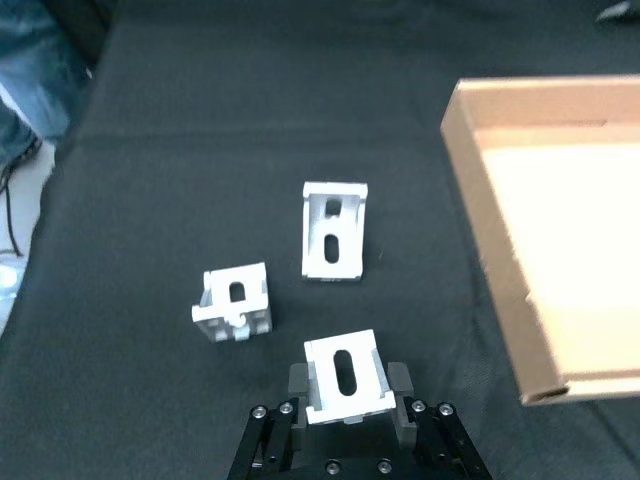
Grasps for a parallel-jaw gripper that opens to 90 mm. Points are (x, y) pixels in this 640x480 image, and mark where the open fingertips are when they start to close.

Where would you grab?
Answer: [[271, 235], [392, 227]]

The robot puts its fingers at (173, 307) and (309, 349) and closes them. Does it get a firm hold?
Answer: No

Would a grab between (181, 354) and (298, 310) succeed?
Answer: Yes

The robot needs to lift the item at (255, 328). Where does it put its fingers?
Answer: [[165, 347], [310, 309]]

